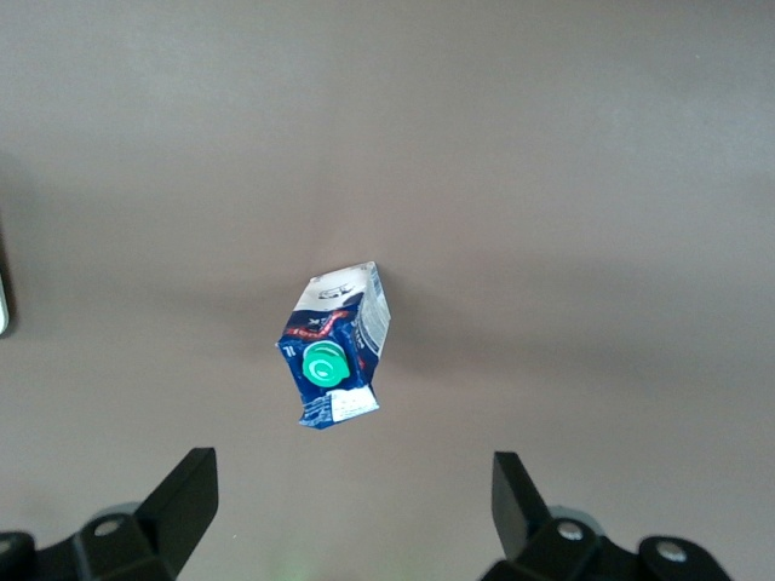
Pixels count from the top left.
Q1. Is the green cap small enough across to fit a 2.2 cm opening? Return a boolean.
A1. False

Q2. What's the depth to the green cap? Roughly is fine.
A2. 34 cm

